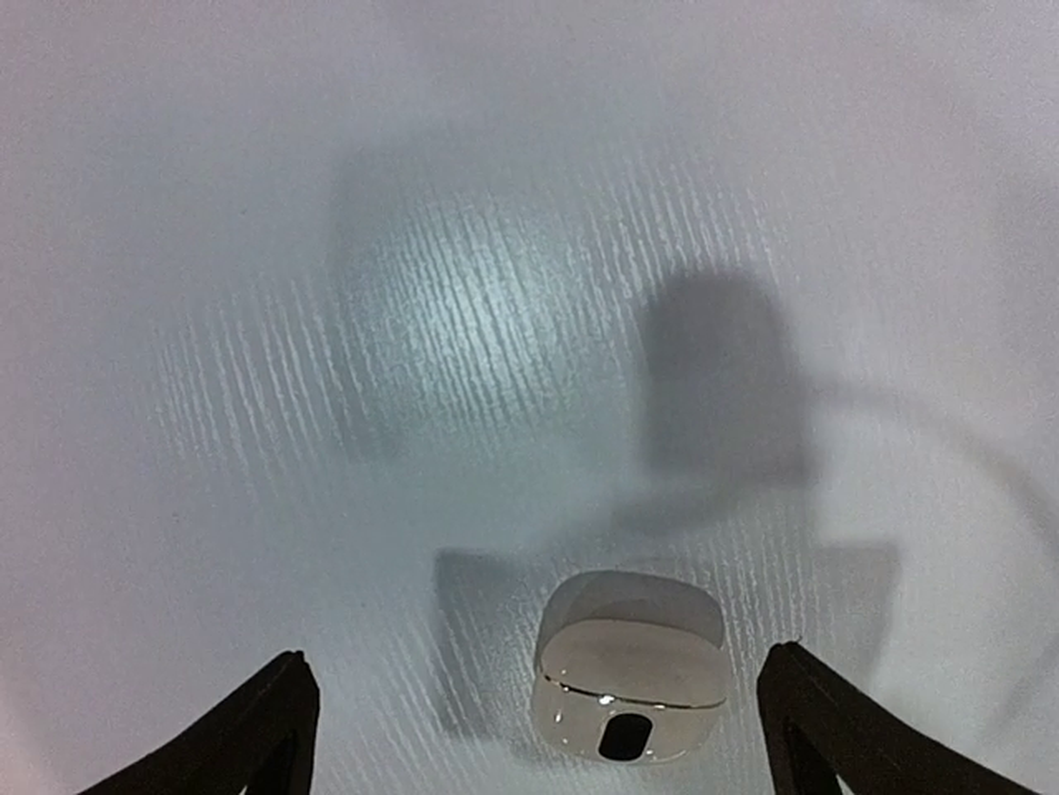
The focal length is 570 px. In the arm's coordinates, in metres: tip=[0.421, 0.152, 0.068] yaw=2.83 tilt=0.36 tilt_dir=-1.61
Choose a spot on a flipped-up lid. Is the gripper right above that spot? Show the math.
Flipped-up lid: pixel (631, 661)
Going straight down, the gripper lands at: (558, 566)
Offset right in the image ≈ 0.020 m
Offset up in the image ≈ -0.021 m
Image right, in the arm's axes = (cos(yaw), sin(yaw)) = (cos(2.83), sin(2.83)) = (-0.952, 0.307)
Image up, in the arm's axes = (-sin(yaw), cos(yaw)) = (-0.307, -0.952)
Move = offset right × image right + offset up × image up = 0.020 × (-0.952, 0.307) + (-0.021) × (-0.307, -0.952) = (-0.013, 0.026) m
Goal = tip + move = (0.421, 0.152) + (-0.013, 0.026) = (0.408, 0.178) m
Length of the move = √((-0.013)² + 0.026²) = 0.029 m
Lined up (within 0.02 m)? 0.029 ≥ 0.02, so no
